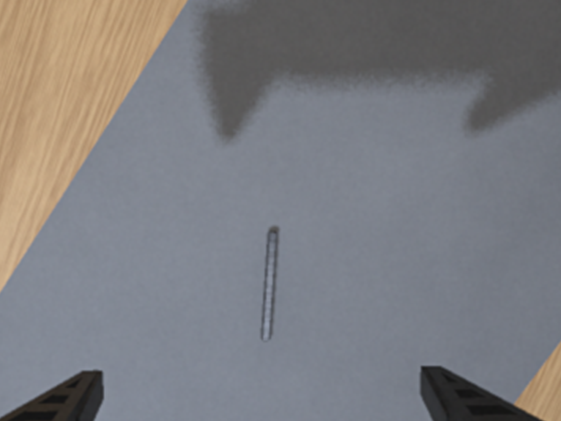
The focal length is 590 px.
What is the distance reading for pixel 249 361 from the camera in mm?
265

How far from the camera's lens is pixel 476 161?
0.826ft

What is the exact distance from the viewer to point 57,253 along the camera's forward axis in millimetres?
249

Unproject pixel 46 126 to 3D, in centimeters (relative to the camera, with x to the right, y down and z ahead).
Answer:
(-9.6, -3.4, 23.7)

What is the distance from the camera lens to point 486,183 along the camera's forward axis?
25.4cm

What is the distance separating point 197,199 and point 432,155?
0.100m

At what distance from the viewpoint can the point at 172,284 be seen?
25.5cm

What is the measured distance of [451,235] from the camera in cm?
25.8

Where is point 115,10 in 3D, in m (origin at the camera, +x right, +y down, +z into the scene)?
(-0.066, -0.080, 0.229)

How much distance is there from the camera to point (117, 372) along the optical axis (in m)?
0.263

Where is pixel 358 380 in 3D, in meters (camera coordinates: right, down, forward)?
(0.034, 0.074, 0.271)

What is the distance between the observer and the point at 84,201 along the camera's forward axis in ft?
0.803

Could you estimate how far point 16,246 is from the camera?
248 millimetres
